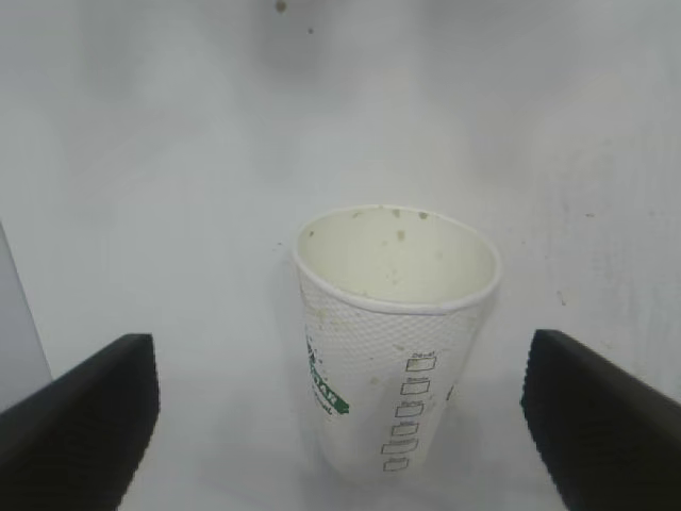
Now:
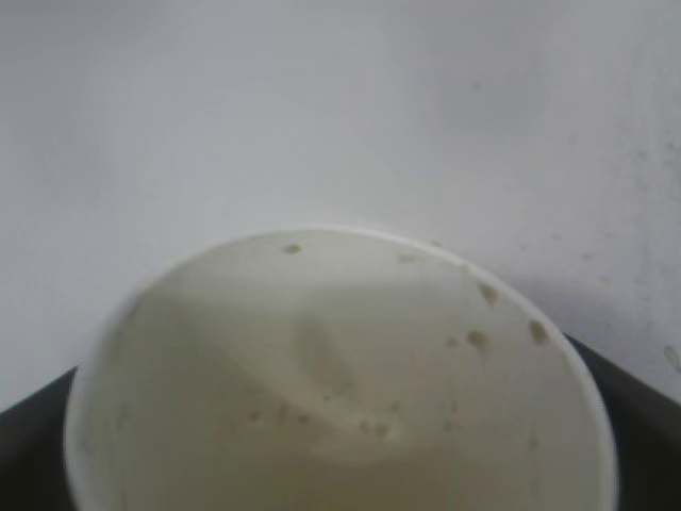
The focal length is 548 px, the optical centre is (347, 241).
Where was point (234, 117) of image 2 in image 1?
[357, 154]
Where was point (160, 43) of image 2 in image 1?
[326, 113]
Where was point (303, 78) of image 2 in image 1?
[397, 140]
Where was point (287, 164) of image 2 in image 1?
[380, 182]
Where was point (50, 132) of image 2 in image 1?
[256, 149]
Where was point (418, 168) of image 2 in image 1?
[448, 192]
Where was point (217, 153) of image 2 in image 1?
[344, 172]
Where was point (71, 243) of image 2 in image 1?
[255, 209]
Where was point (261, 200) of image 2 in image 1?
[362, 199]
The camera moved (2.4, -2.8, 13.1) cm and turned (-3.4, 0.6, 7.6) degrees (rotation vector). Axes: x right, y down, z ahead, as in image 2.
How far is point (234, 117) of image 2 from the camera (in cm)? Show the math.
Same point in image 1: (357, 154)
Lens distortion: small
Corrected for the turn = (357, 154) rotated by (3.4, -0.6, -7.6) degrees = (337, 120)
Parallax in x = 337 - 234 = 103 px
Pixels from centre = 337 - 347 = -10 px
Depth = (focal length × move right - pixels from centre × move ahead) / parallax = (548 × 2.4 - (-10) × 13.1) / 103 = (1315.2 - (-131)) / 103 = 1446.2 / 103 = 14.0 cm
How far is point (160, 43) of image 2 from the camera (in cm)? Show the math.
Same point in image 1: (326, 113)
Lens distortion: small
Corrected for the turn = (326, 113) rotated by (3.4, -0.6, -7.6) degrees = (301, 83)
Parallax in x = 301 - 160 = 141 px
Pixels from centre = 301 - 347 = -46 px
Depth = (focal length × move right - pixels from centre × move ahead) / parallax = (548 × 2.4 - (-46) × 13.1) / 141 = (1315.2 - (-602.6)) / 141 = 1917.8 / 141 = 13.6 cm
